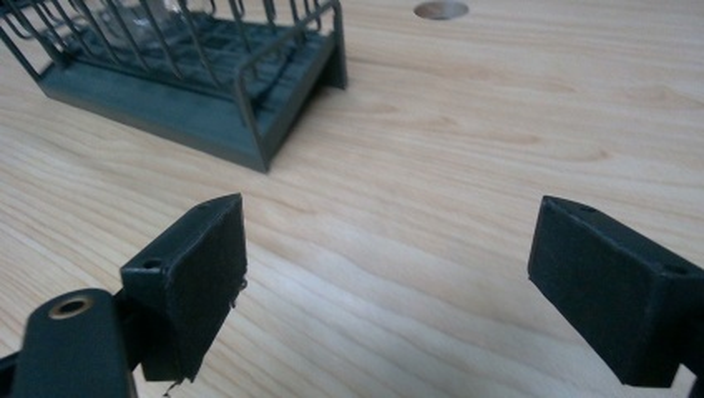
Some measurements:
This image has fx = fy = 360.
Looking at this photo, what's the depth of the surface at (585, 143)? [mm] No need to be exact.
193

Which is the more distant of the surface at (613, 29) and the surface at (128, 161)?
surface at (613, 29)

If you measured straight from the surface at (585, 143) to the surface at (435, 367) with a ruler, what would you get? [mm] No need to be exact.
148

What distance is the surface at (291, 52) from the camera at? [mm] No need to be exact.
221

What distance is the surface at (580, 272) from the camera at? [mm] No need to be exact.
78

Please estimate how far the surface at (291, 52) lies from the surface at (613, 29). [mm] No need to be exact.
247

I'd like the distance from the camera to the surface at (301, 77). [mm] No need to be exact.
208

